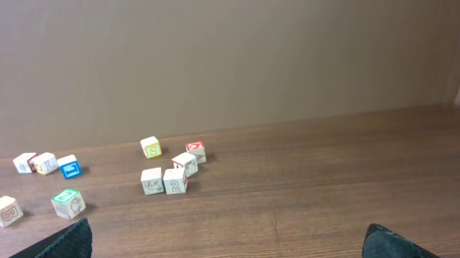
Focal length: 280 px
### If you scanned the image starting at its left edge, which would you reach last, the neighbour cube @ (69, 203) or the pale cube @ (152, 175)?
the pale cube

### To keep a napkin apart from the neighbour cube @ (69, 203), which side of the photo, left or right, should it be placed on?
right

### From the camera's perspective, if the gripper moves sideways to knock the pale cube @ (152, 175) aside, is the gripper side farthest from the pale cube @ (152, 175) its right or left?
right

